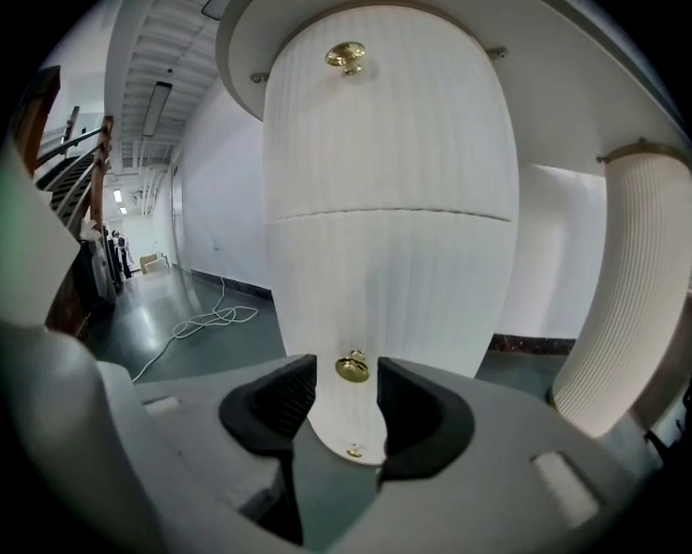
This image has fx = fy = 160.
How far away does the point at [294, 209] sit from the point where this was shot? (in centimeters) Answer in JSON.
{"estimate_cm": 12}

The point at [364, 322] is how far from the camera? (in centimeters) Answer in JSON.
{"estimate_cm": 12}

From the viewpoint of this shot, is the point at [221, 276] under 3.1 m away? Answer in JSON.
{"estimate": true}

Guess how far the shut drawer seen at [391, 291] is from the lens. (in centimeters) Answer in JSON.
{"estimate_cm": 11}

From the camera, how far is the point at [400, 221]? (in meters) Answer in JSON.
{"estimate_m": 0.10}

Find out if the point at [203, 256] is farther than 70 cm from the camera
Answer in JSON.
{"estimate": true}

